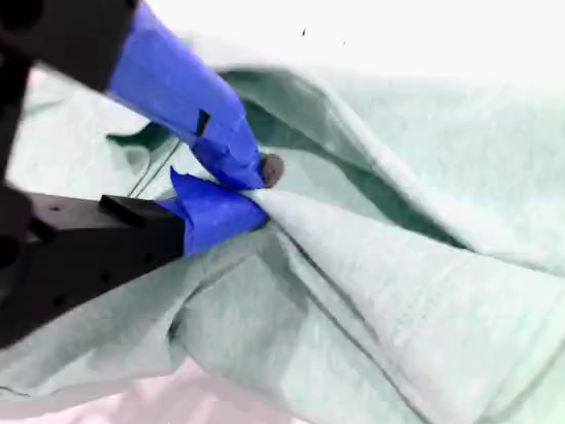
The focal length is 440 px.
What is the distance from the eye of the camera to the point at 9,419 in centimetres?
20.9

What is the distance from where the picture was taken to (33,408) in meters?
0.205

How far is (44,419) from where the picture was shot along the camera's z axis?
20.0 centimetres

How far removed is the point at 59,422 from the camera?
0.641ft

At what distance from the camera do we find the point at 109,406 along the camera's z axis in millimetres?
186
